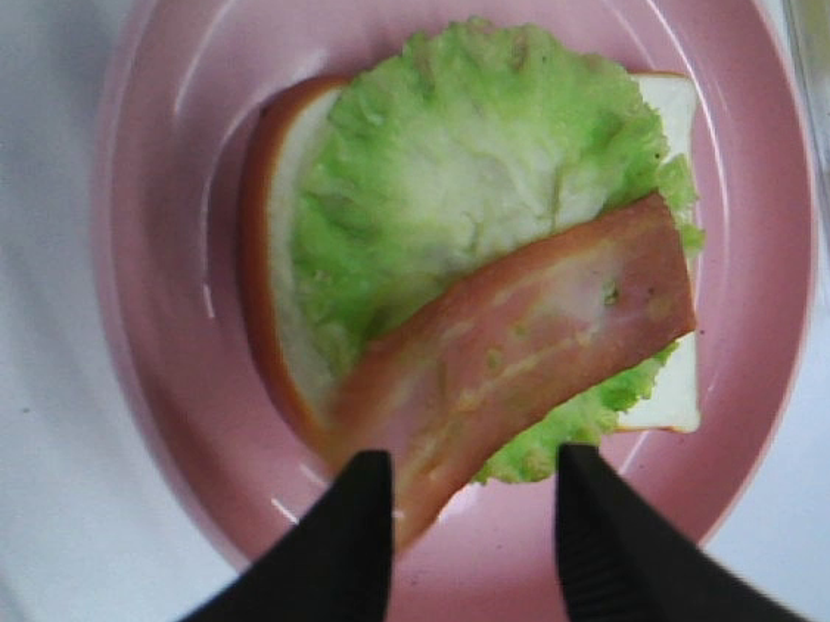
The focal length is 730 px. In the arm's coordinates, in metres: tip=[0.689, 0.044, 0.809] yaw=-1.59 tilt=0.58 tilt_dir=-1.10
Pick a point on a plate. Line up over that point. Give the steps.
Plate: at (204, 53)
Spot straight below the gripper: (368, 437)
Offset right in the picture ≈ -0.027 m
Offset up in the picture ≈ 0.082 m
Picture right, in the arm's axes = (cos(yaw), sin(yaw)) = (cos(-1.59), sin(-1.59)) = (-0.019, -1.000)
Picture up, in the arm's axes = (-sin(yaw), cos(yaw)) = (1.000, -0.019)
Move = offset right × picture right + offset up × picture up = -0.027 × (-0.019, -1.000) + 0.082 × (1.000, -0.019) = (0.083, 0.025) m
Target = tip + move = (0.689, 0.044) + (0.083, 0.025) = (0.772, 0.069) m
Length of the move = √(0.083² + 0.025²) = 0.087 m
Lined up to begin with (within 0.02 m)? 0.087 ≥ 0.02, so no
